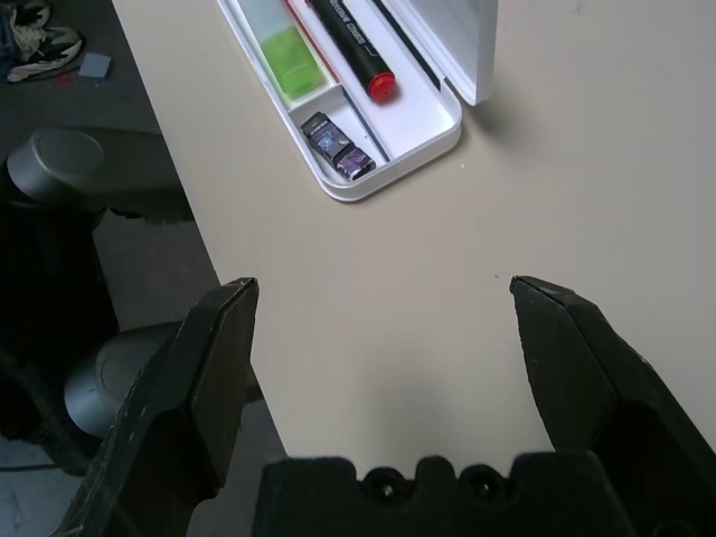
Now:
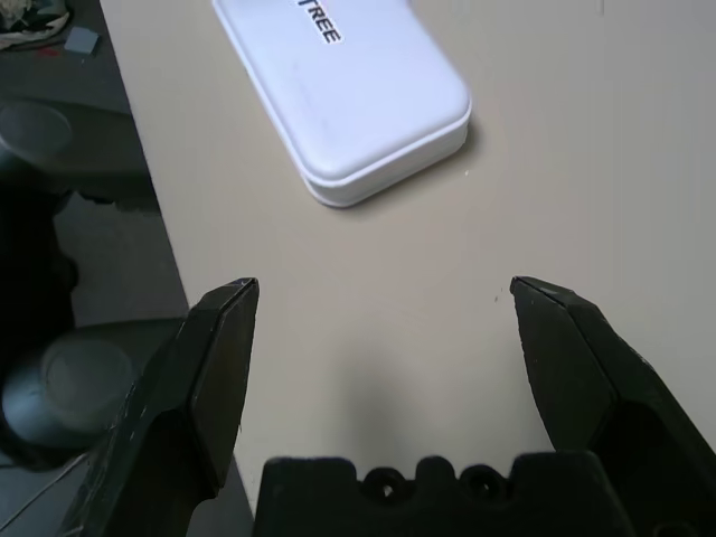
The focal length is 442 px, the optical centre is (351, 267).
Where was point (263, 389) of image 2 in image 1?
[299, 365]
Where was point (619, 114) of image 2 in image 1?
[598, 100]
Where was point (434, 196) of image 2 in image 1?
[437, 186]
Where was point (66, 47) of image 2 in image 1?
[80, 73]
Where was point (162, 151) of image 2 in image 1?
[194, 165]
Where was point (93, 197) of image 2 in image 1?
[125, 213]
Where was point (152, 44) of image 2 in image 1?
[177, 70]
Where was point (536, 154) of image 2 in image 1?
[526, 142]
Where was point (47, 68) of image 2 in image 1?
[64, 95]
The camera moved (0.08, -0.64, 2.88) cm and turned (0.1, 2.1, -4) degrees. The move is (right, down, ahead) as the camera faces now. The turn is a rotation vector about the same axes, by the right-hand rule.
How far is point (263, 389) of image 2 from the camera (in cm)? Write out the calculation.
In image 1: (299, 365)
Lens distortion: small
Corrected for the turn = (299, 365) rotated by (-0.1, -2.1, 4) degrees = (276, 362)
Shift in y = 362 - 389 = -27 px
Pixels from centre = 362 - 267 = 95 px
Depth = (focal length * move down - pixels from centre * move ahead) / shift = (442 * (-0.64) - 95 * 2.88) / (-27) = (-282.88 - 273.6) / (-27) = -556.48 / (-27) = 20.6 cm
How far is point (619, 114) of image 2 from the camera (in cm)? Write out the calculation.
In image 1: (598, 100)
Lens distortion: small
Corrected for the turn = (598, 100) rotated by (-0.1, -2.1, 4) degrees = (588, 121)
Shift in x = 588 - 619 = -31 px
Pixels from centre = 588 - 351 = 237 px
Depth = (focal length * move right - pixels from centre * move ahead) / shift = (442 * 0.08 - 237 * 2.88) / (-31) = (35.36 - 682.56) / (-31) = -647.2 / (-31) = 20.9 cm
